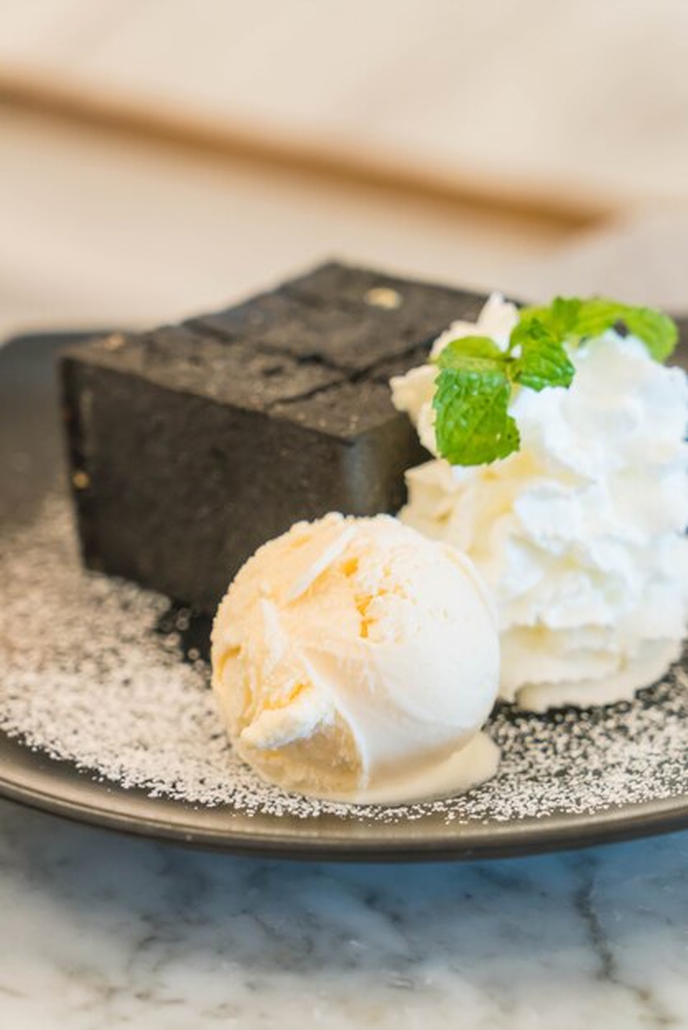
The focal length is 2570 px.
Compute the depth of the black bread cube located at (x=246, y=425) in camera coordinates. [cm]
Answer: Roughly 53.1 centimeters from the viewpoint.
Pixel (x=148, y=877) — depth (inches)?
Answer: The camera is 18.5 inches from pixel (x=148, y=877).
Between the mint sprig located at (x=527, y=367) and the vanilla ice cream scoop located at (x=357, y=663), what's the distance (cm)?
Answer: Around 7.7 centimeters, point to point.
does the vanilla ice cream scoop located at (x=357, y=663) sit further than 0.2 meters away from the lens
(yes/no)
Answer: Yes
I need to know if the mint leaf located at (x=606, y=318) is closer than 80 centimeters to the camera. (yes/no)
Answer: Yes
